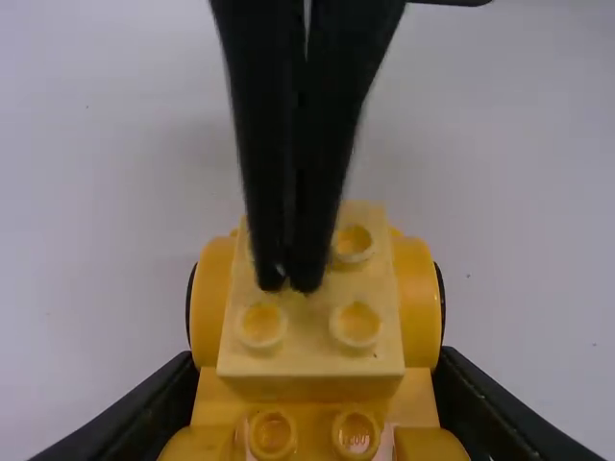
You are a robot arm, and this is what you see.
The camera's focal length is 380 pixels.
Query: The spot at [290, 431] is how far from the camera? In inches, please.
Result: 2.8 inches
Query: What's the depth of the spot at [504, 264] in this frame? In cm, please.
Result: 12.5 centimetres
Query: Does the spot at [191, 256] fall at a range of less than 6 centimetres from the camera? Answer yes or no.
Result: no
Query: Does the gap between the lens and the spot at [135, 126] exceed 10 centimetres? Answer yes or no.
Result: yes
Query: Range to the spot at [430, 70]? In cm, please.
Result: 19.9 centimetres
